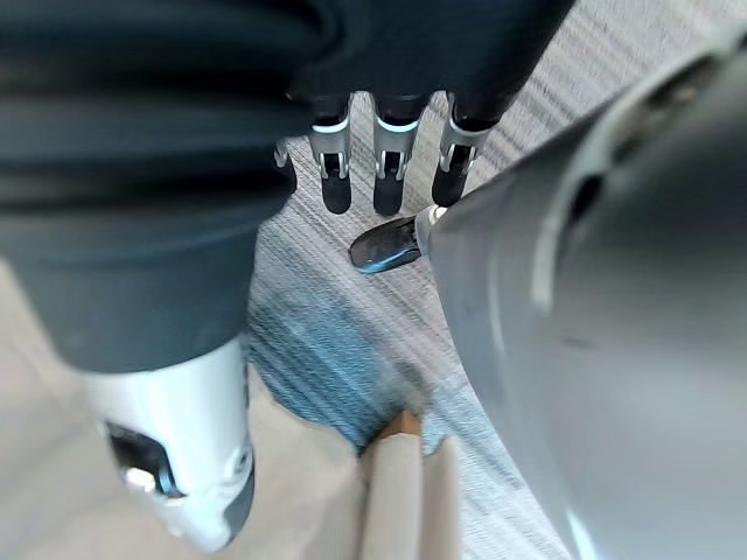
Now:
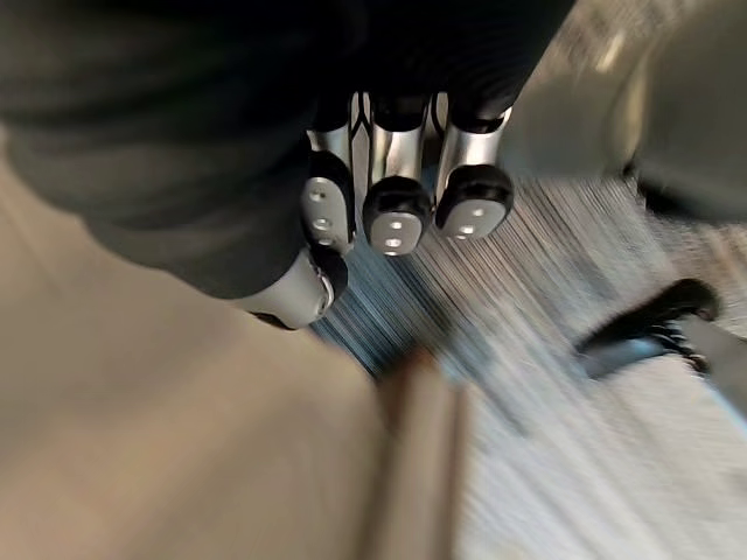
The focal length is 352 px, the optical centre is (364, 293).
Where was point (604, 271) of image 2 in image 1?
hidden
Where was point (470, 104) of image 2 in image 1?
on the gripper
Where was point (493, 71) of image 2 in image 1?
on the gripper
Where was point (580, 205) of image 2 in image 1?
hidden
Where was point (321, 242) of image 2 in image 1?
on the gripper
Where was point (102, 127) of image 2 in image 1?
on the gripper
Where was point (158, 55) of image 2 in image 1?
on the gripper
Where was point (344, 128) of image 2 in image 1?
on the gripper
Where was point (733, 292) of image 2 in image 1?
hidden
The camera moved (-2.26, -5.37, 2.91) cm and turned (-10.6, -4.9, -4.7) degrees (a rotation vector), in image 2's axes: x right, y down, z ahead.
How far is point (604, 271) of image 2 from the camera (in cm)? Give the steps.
Same point in image 1: hidden, so can't triangulate
Depth ~ 52.3 cm
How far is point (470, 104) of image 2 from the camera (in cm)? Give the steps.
Same point in image 1: it moves with the camera, so can't triangulate
Depth ~ 7.9 cm
